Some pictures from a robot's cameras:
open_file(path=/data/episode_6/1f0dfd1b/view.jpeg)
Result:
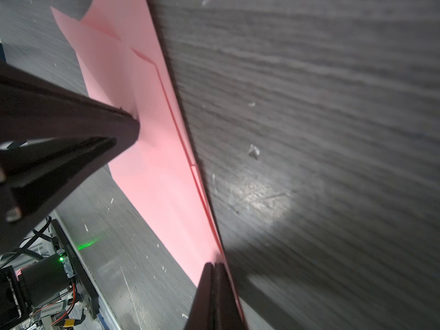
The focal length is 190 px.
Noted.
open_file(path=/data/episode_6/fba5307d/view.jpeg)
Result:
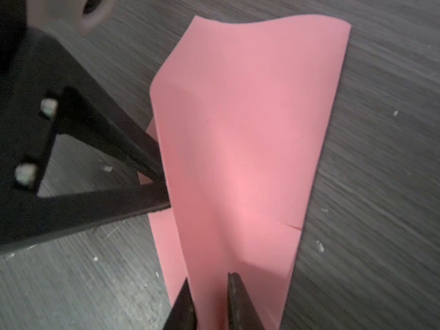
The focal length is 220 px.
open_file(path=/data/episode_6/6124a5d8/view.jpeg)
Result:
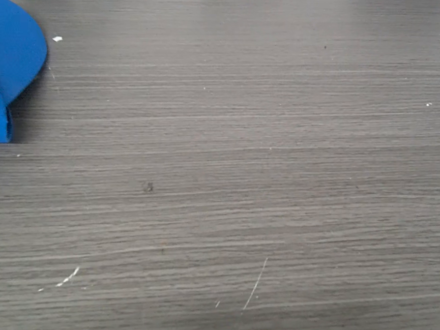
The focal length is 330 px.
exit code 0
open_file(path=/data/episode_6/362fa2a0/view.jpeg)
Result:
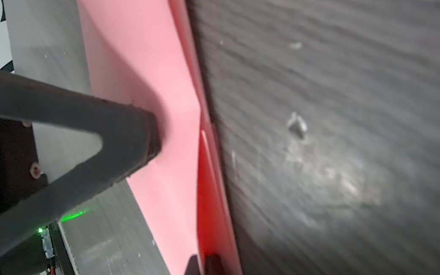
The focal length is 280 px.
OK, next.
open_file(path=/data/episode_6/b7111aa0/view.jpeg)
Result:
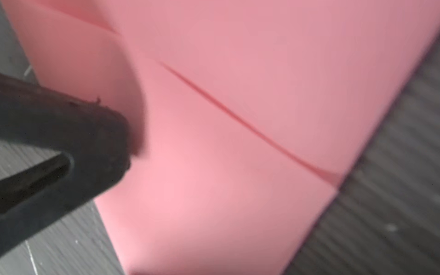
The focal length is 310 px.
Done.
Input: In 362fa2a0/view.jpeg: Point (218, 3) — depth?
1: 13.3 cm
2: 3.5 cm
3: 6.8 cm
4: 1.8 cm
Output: 3
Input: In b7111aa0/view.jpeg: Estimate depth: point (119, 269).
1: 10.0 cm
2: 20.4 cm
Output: 1
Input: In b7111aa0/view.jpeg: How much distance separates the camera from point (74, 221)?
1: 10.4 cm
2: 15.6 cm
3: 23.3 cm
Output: 1
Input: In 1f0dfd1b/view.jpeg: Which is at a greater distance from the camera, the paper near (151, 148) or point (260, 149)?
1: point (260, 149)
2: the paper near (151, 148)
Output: 2
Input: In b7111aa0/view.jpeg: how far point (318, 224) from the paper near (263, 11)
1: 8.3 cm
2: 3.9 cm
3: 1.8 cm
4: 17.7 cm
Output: 2
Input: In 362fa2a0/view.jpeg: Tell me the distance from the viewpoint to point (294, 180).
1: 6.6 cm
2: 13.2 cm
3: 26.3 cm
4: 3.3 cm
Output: 1
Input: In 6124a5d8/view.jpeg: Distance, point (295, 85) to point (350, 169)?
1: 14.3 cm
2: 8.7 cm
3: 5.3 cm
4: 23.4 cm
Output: 2
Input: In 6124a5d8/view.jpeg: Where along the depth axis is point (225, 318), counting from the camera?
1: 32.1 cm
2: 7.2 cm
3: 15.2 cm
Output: 3
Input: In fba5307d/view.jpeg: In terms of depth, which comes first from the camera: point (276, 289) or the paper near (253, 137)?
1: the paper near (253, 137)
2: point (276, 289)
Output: 2
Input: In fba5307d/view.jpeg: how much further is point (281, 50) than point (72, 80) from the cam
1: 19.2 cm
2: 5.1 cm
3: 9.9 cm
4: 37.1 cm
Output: 2
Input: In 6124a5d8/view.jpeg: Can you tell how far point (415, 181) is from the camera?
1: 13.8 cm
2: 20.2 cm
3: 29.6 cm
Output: 2
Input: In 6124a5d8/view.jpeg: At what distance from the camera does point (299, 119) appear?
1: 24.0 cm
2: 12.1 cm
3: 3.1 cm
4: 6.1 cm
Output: 1
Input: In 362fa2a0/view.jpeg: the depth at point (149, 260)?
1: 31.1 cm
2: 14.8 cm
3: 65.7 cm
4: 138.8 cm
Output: 2
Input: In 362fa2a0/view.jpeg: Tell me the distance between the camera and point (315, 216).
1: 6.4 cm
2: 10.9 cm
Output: 1
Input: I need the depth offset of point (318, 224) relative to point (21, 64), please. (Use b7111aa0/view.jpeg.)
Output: -2.4 cm
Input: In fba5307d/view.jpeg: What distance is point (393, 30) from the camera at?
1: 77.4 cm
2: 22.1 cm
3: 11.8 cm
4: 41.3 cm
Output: 3
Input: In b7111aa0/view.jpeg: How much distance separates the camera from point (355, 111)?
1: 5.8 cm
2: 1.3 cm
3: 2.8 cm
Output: 1
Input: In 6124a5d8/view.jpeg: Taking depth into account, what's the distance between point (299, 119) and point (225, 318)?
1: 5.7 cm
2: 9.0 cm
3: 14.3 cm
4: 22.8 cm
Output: 3
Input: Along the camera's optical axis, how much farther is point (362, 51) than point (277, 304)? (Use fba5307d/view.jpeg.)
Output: 2.4 cm
